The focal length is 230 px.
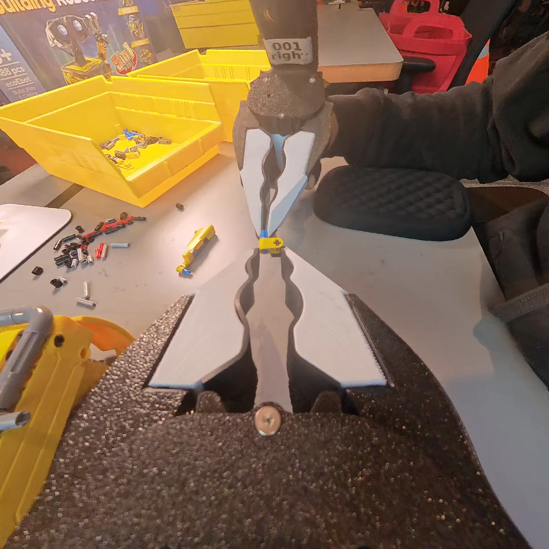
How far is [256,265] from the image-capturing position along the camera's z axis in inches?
4.74

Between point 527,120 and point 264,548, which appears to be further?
point 527,120

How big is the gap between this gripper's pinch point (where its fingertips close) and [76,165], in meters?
0.374

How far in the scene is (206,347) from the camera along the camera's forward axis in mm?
73

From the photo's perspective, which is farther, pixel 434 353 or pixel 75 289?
pixel 75 289

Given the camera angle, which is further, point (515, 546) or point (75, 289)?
point (75, 289)

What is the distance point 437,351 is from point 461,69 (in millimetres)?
1023

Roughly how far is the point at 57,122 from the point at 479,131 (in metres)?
0.671

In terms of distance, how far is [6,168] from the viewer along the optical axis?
5.606 feet

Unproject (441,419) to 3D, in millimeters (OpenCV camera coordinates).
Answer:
(41, 35, 56)

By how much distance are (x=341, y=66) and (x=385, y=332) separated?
671mm

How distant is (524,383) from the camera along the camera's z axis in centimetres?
17.0

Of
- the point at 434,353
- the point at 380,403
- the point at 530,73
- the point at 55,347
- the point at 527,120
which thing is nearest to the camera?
the point at 380,403

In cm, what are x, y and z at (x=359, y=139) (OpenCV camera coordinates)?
(11.4, -18.2, 31.1)

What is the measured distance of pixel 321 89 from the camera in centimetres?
20.6

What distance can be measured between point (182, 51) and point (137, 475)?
1139 millimetres

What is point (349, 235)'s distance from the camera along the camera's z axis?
278mm

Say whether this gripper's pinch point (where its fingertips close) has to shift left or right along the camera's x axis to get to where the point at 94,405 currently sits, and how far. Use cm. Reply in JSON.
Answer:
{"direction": "left", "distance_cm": 4.6}

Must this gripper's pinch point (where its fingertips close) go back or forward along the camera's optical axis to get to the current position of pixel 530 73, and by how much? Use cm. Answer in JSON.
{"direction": "forward", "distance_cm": 7.4}

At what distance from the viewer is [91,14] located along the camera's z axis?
43.1 cm

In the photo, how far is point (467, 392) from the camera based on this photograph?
0.555ft

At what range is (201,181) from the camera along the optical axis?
380mm

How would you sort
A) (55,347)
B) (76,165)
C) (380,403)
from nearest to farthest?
(380,403)
(55,347)
(76,165)

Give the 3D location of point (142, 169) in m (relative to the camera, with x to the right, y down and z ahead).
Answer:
(-0.178, -0.141, 0.311)

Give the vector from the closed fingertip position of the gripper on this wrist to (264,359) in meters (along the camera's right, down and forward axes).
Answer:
(-0.009, 0.087, 0.043)

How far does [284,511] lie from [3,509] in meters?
0.104

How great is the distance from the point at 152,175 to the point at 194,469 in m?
0.360
